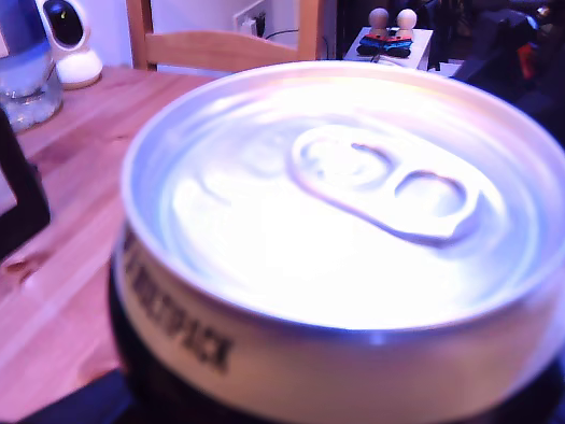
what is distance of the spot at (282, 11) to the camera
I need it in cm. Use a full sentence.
The camera sees the spot at (282, 11) at a depth of 151.4 cm.
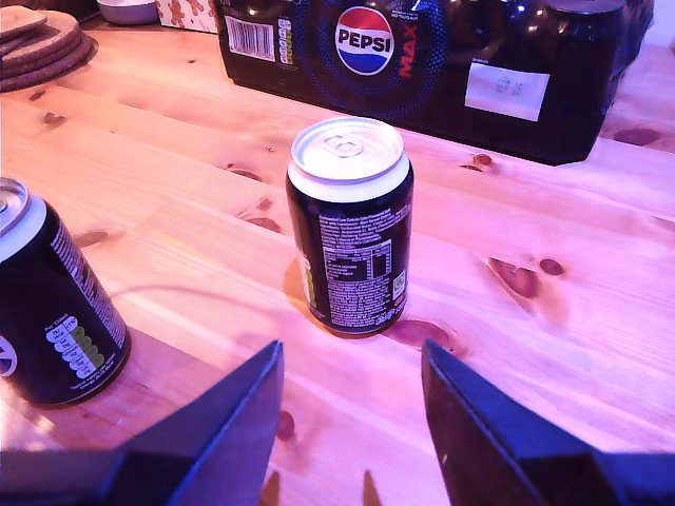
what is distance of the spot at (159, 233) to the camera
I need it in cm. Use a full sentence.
The camera sees the spot at (159, 233) at a depth of 36.6 cm.
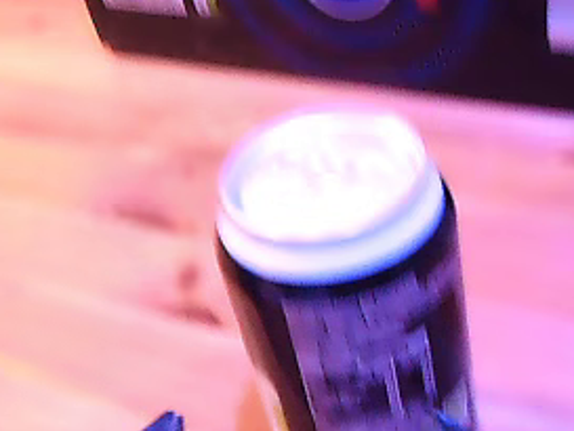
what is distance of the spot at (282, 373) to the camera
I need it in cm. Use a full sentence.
The camera sees the spot at (282, 373) at a depth of 25.3 cm.
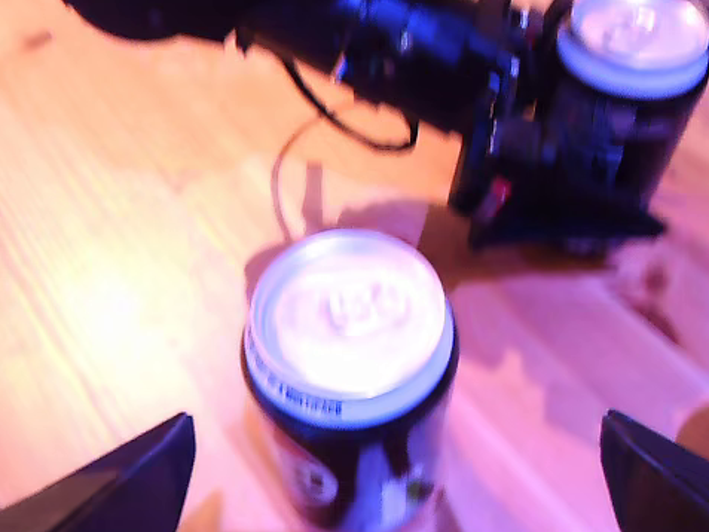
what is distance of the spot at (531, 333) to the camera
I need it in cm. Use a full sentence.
The camera sees the spot at (531, 333) at a depth of 31.0 cm.
